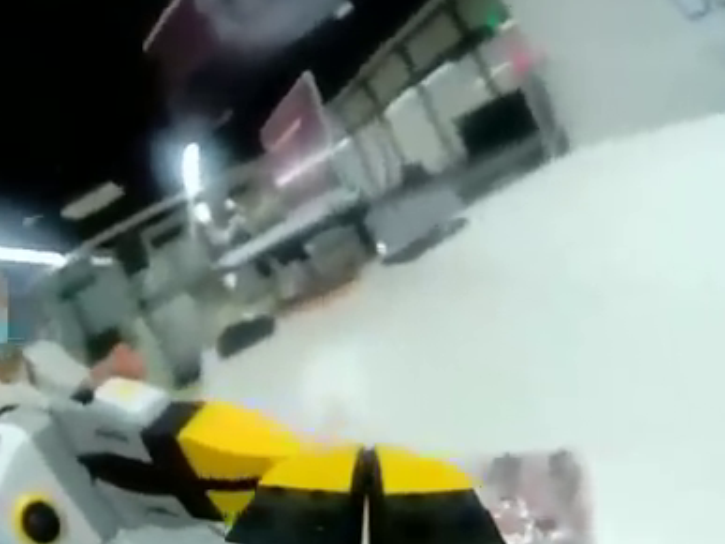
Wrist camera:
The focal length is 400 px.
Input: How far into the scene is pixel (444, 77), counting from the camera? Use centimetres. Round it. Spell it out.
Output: three hundred seventy-seven centimetres
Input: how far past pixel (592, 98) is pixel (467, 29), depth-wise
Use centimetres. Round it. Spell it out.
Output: one hundred sixteen centimetres
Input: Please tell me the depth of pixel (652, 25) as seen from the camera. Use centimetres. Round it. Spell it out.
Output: one hundred sixty-two centimetres
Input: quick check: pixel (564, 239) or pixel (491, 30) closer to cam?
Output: pixel (564, 239)
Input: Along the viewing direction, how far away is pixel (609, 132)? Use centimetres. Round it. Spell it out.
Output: two hundred seventeen centimetres
